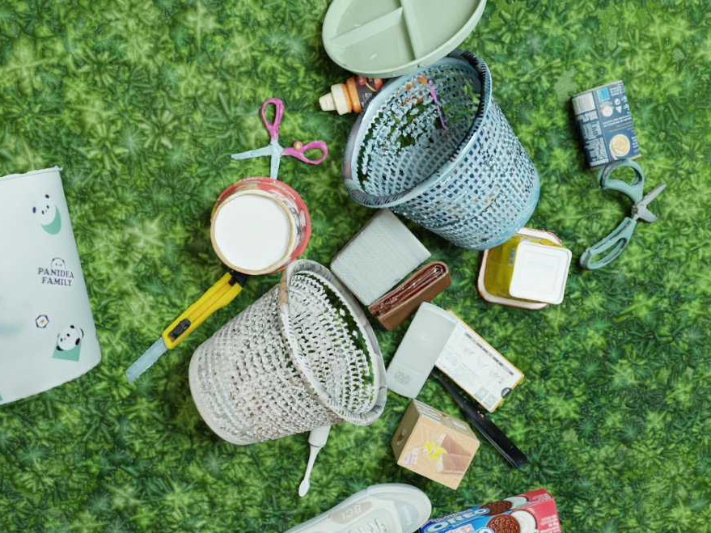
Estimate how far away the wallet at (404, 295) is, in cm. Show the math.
Edge pixels: (377, 320), (447, 266)
Real size parallel to the image plane ~ 12.3 cm
Size in pixels = sqrt((447 - 377)**2 + (320 - 266)**2) = 88 px
Focal length ~ 740 px
Depth = focal length * real size / size in pixels = 740 * 12.3 / 88 = 103.4 cm
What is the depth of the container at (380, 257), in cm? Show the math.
Edge pixels: (347, 287), (409, 229)
Real size parallel to the image plane ~ 11.7 cm
Size in pixels = sqrt((409 - 347)**2 + (287 - 229)**2) = 85 px
Depth = focal length * real size / size in pixels = 740 * 11.7 / 85 = 101.9 cm
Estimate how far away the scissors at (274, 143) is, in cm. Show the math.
Edge pixels: (259, 113), (327, 154)
Real size parallel to the image plane ~ 11.0 cm
Size in pixels = sqrt((327 - 259)**2 + (154 - 113)**2) = 79 px
Depth = focal length * real size / size in pixels = 740 * 11.0 / 79 = 103.0 cm
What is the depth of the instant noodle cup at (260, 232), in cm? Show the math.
Edge pixels: (210, 225), (311, 225)
Real size parallel to the image plane ~ 13.4 cm
Size in pixels = 311 - 210 = 101 px
Depth = focal length * real size / size in pixels = 740 * 13.4 / 101 = 98.2 cm
